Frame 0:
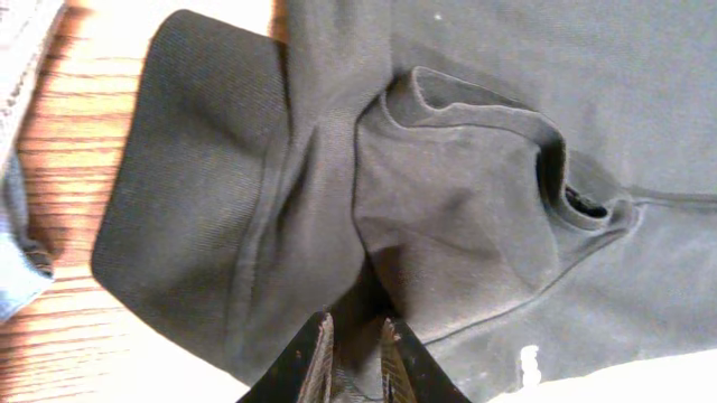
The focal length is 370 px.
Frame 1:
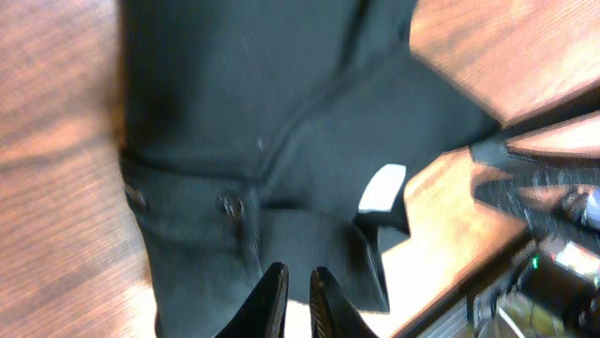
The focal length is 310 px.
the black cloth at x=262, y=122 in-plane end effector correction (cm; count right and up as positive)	-2.3, 1.5
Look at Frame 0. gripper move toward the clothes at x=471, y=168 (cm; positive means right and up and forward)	5.6, 0.7, 10.0
